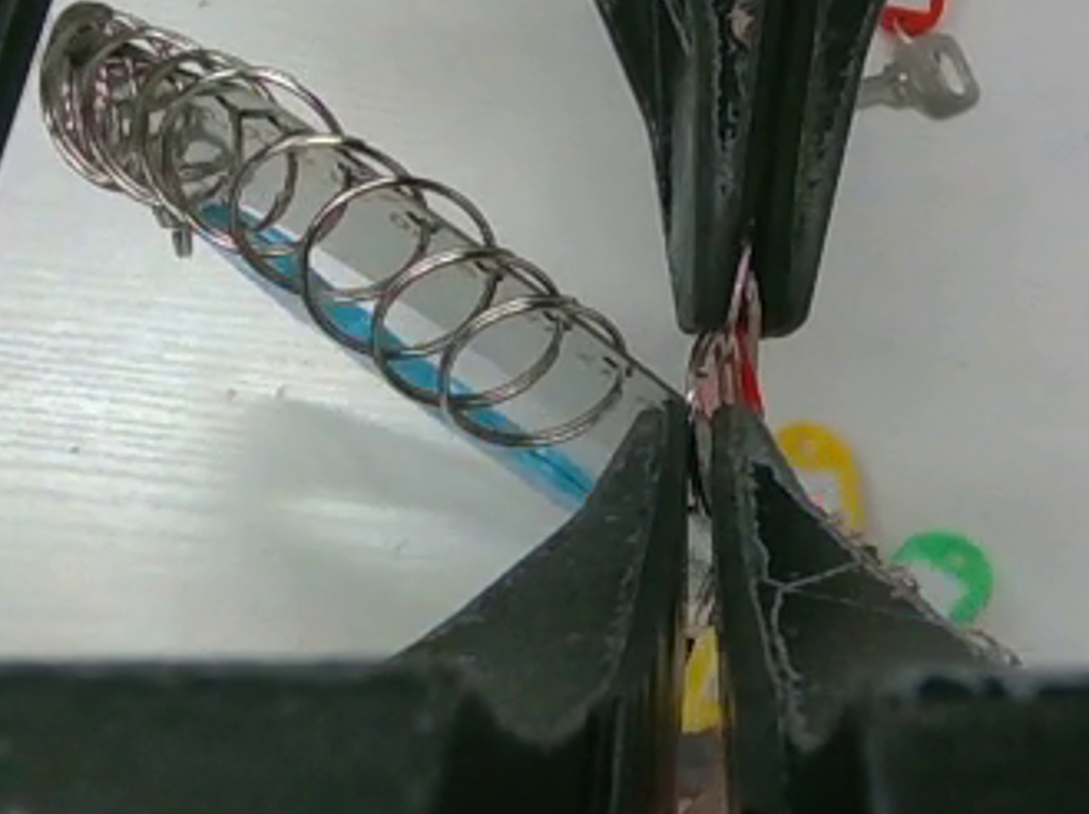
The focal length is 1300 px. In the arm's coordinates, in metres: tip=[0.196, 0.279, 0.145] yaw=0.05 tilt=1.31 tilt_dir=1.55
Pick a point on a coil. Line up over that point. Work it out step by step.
Coil: pixel (213, 140)
Where the gripper would land: (539, 622)
Error right in the picture ≈ -0.058 m
Error up in the picture ≈ 0.029 m
Picture right, in the arm's axes = (cos(yaw), sin(yaw)) = (cos(0.05), sin(0.05)) = (0.999, 0.050)
Picture up, in the arm's axes = (-sin(yaw), cos(yaw)) = (-0.050, 0.999)
Move = error right * picture right + error up * picture up = -0.058 * (0.999, 0.050) + 0.029 * (-0.050, 0.999) = (-0.059, 0.026) m
Goal = tip + move = (0.196, 0.279) + (-0.059, 0.026) = (0.137, 0.305) m
Distance to move = sqrt((-0.059)^2 + 0.026^2) = 0.064 m
Lined up to begin with (within 0.02 m)? 0.064 >= 0.02, so no
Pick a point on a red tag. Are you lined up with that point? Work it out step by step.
Red tag: pixel (921, 8)
Where the gripper would land: (539, 622)
Error right in the picture ≈ 0.094 m
Error up in the picture ≈ 0.165 m
Picture right, in the arm's axes = (cos(yaw), sin(yaw)) = (cos(0.05), sin(0.05)) = (0.999, 0.050)
Picture up, in the arm's axes = (-sin(yaw), cos(yaw)) = (-0.050, 0.999)
Move = error right * picture right + error up * picture up = 0.094 * (0.999, 0.050) + 0.165 * (-0.050, 0.999) = (0.086, 0.170) m
Goal = tip + move = (0.196, 0.279) + (0.086, 0.170) = (0.282, 0.449) m
Distance to move = sqrt(0.086^2 + 0.170^2) = 0.191 m
Lined up (within 0.02 m)? 0.191 >= 0.02, so no
